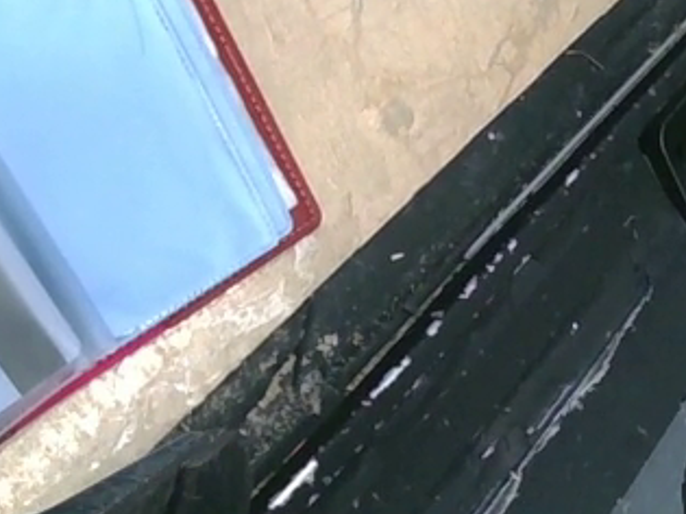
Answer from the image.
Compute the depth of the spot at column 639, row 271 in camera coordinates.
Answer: The z-distance from the camera to the spot at column 639, row 271 is 0.369 metres.
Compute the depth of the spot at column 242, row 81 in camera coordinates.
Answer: The z-distance from the camera to the spot at column 242, row 81 is 0.270 metres.
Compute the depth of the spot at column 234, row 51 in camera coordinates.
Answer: The z-distance from the camera to the spot at column 234, row 51 is 0.269 metres.
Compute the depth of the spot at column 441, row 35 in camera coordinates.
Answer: The z-distance from the camera to the spot at column 441, row 35 is 0.321 metres.
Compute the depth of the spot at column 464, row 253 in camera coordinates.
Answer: The z-distance from the camera to the spot at column 464, row 253 is 0.322 metres.
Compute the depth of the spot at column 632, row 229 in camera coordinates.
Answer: The z-distance from the camera to the spot at column 632, row 229 is 0.370 metres.
